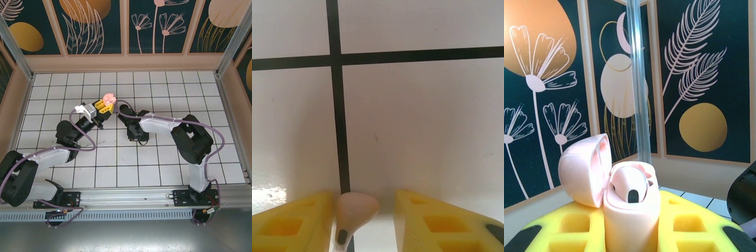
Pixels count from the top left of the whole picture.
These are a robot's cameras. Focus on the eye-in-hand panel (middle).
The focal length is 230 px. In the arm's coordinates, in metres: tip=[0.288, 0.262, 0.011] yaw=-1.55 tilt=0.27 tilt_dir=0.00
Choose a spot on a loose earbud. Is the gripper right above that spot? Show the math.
Loose earbud: pixel (356, 206)
Spot straight below the gripper: (362, 202)
Offset right in the picture ~ -0.002 m
Offset up in the picture ~ -0.001 m
Picture right, in the arm's axes = (cos(yaw), sin(yaw)) = (cos(-1.55), sin(-1.55)) = (0.021, -1.000)
Picture up, in the arm's axes = (-sin(yaw), cos(yaw)) = (1.000, 0.021)
Move = offset right * picture right + offset up * picture up = -0.002 * (0.021, -1.000) + (-0.001) * (1.000, 0.021) = (-0.001, 0.002) m
New position = tip + move = (0.288, 0.262) + (-0.001, 0.002) = (0.287, 0.264) m
Length of the move = sqrt((-0.001)**2 + 0.002**2) = 0.002 m
Lined up (within 0.02 m)? 0.002 < 0.02, so yes
